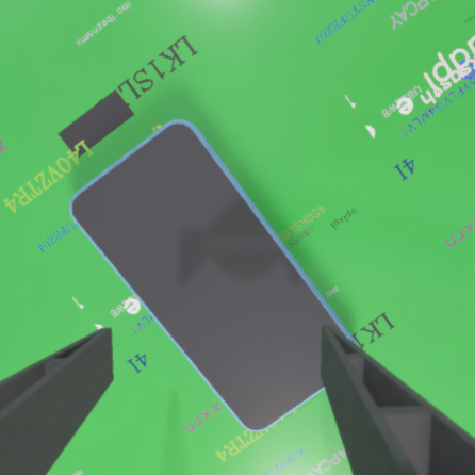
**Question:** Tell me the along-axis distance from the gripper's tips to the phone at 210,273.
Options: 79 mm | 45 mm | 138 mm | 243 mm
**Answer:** 45 mm

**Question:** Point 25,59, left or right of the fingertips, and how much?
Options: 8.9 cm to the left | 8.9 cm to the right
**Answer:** 8.9 cm to the left

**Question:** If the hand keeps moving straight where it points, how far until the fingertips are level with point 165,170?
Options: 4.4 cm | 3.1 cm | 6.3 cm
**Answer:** 4.4 cm

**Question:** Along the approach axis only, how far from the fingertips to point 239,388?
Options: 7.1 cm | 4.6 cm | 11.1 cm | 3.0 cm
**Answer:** 4.6 cm

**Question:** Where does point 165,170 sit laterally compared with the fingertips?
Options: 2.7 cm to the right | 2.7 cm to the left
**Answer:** 2.7 cm to the left

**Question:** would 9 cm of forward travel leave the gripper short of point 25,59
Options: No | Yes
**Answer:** No

